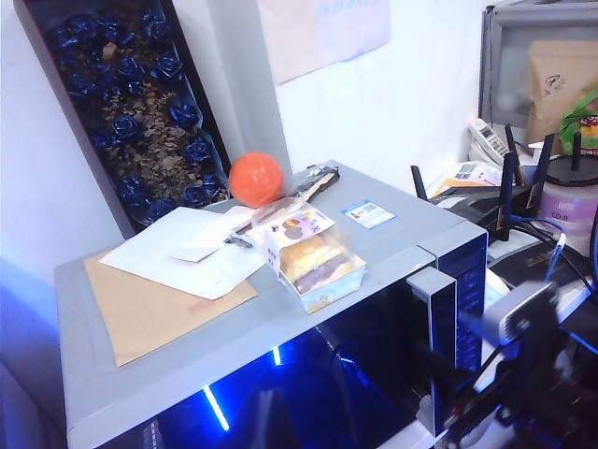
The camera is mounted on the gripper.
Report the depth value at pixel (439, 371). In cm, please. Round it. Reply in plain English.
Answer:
41 cm from the camera.
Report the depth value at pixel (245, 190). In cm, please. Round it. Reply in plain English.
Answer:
57 cm from the camera.
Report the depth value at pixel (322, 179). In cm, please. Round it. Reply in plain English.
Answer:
63 cm from the camera.
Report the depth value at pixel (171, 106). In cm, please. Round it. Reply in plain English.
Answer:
76 cm from the camera.
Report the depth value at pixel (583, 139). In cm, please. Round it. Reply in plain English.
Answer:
91 cm from the camera.
